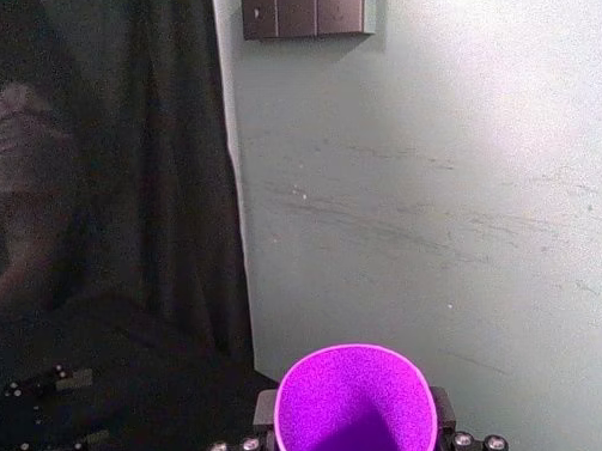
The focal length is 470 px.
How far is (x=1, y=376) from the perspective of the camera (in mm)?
706

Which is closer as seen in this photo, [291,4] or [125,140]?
[291,4]

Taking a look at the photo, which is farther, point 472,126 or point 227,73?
point 227,73

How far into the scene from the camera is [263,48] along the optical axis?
0.907 metres

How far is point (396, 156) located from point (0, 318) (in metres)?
0.733

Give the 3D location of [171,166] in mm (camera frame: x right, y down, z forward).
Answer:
(-259, -118, 962)

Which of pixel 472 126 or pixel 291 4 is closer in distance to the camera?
pixel 472 126

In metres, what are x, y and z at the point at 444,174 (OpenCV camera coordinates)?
(0.225, -0.080, 0.730)

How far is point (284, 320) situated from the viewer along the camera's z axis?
1077 mm

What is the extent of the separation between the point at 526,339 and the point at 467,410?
19.5cm

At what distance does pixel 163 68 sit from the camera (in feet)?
3.001

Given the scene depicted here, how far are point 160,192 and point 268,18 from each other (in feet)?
1.295

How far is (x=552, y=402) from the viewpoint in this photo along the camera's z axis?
70.9 centimetres

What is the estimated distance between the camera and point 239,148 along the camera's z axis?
1023 mm

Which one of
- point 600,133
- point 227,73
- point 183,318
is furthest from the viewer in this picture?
point 183,318

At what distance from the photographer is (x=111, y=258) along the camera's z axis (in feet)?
3.082

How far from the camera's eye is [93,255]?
91.6 centimetres

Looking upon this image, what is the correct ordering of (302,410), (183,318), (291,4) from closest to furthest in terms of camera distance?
(302,410) → (291,4) → (183,318)

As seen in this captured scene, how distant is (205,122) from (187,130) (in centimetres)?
4.0

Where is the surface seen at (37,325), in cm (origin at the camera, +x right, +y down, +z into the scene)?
(-45.2, 17.3, 82.0)

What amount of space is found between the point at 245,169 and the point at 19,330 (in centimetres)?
51.7

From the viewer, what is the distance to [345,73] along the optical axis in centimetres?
80.2

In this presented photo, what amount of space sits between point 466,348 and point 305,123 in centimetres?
49.4
